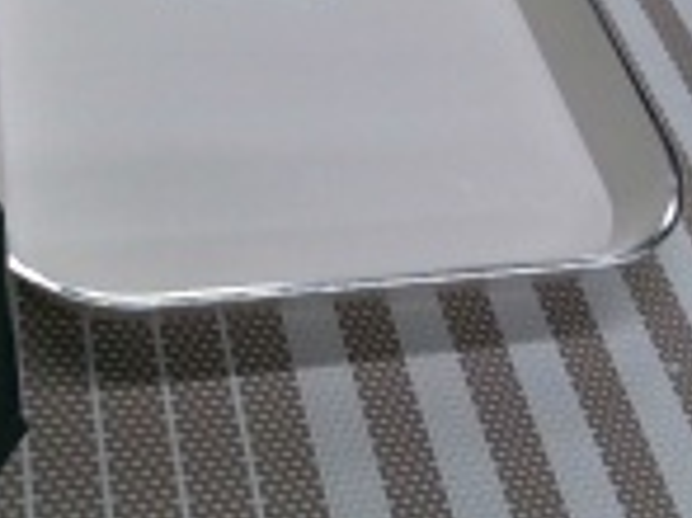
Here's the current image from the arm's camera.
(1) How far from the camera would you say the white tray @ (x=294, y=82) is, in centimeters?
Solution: Roughly 23.7 centimeters from the viewpoint.
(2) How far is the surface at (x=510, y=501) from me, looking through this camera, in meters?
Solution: Maybe 0.191 meters.
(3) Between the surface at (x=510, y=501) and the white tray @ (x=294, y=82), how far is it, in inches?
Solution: I get 4.2 inches.
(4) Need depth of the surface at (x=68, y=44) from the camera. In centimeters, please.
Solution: Depth: 22.6 centimeters.
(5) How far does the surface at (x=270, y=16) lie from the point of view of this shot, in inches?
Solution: I'd estimate 9.7 inches.
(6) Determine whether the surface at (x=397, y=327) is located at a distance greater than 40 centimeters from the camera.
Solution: no
